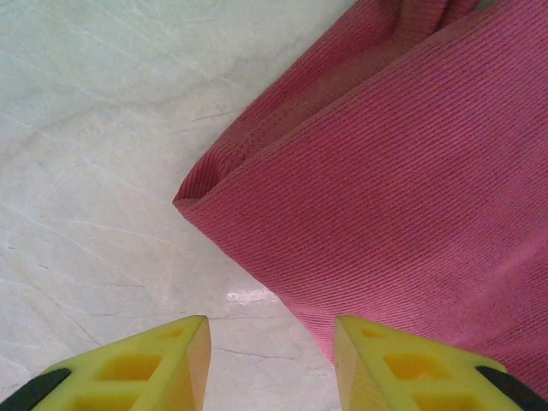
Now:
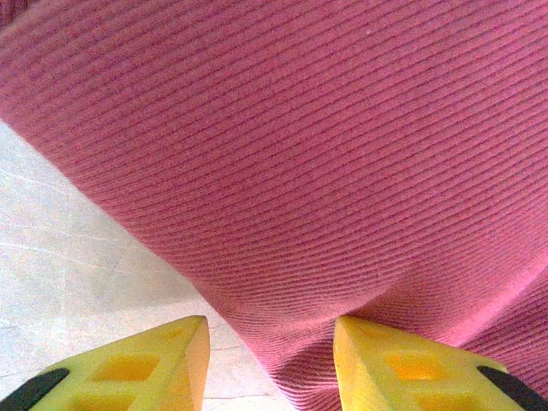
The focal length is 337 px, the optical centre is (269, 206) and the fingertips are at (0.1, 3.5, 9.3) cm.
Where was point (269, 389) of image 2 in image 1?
[301, 352]
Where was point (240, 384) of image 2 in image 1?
[274, 348]
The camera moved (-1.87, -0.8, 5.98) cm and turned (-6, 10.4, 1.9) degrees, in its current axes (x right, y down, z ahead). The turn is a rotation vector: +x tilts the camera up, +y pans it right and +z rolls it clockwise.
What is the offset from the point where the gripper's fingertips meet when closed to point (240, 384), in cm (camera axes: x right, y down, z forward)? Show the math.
In image 1: (274, 348)
Lens distortion: small
With the camera's turn undone = (274, 348) rotated by (6, -10.4, -1.9) degrees = (217, 310)
Parallax in y = 310 − 384 = -74 px
Pixels from centre = 310 − 206 = 104 px
Depth = (focal length × move down − pixels from centre × move ahead) / parallax = (337 × (-0.8) − 104 × 5.98) / (-74) = (-269.6 − 621.92) / (-74) = -891.52 / (-74) = 12.0 cm
Right of the camera = (x − centre x) × depth / focal length = (240 − 269) × 12.0 / 337 = -1.0 cm
Down from the camera = (y − centre y) × depth / focal length = (384 − 206) × 12.0 / 337 = 6.3 cm
From the fingertips = (right, down, depth) − fingertips = (-1.0, 6.3, 12.0) − (0.1, 3.5, 9.3) = (-1.1, 2.8, 2.7) cm
Between the fingers? no
